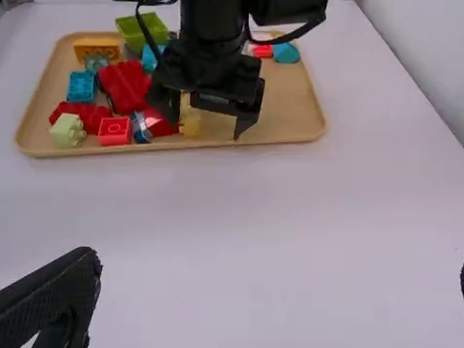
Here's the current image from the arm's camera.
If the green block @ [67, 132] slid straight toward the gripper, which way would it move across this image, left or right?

right

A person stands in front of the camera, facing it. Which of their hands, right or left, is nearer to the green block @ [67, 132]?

right

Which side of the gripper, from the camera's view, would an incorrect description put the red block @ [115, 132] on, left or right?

right

